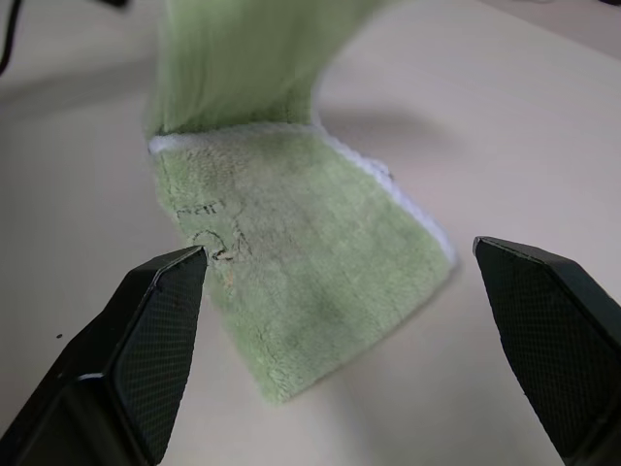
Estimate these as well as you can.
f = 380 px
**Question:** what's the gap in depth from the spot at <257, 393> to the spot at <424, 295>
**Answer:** Close to 1.1 inches.

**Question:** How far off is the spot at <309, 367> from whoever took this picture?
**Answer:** About 6.9 inches from the camera.

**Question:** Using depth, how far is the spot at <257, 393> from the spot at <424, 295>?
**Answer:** 3.8 inches

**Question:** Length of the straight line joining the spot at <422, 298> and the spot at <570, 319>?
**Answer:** About 5.3 inches apart.

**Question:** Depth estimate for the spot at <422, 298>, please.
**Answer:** It's about 7.8 inches away.

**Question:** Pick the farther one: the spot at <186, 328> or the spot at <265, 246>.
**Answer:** The spot at <265, 246> is farther.

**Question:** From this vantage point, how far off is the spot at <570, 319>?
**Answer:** Approximately 2.6 inches.

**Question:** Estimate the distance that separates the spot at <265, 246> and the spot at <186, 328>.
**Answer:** Looks like 5.2 inches.

